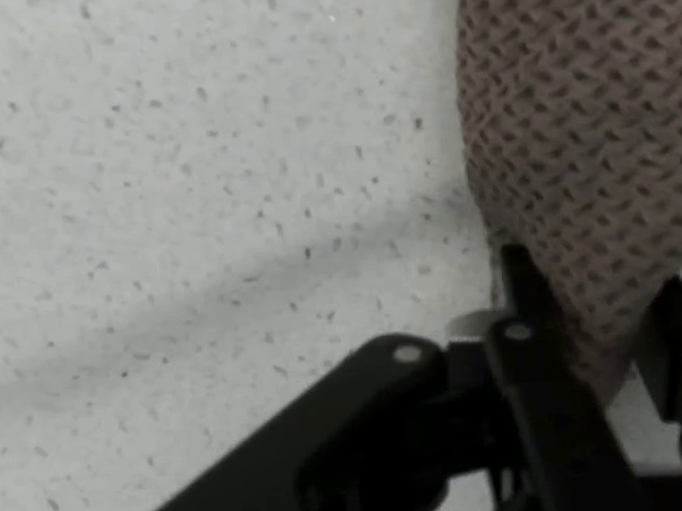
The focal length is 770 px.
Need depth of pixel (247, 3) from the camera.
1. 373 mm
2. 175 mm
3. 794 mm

2.

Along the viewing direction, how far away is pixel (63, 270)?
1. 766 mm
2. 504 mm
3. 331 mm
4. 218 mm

4.

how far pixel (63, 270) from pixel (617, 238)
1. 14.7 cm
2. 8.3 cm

1.

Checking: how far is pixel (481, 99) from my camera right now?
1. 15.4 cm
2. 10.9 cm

1.

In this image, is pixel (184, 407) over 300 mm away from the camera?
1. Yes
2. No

2.

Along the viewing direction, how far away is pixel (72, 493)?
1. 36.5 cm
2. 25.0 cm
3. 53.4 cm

2.

